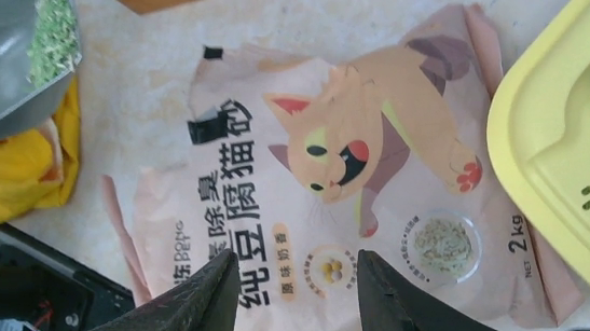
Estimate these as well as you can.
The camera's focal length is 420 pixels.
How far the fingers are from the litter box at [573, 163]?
About 16.7 cm from the litter box at [573, 163].
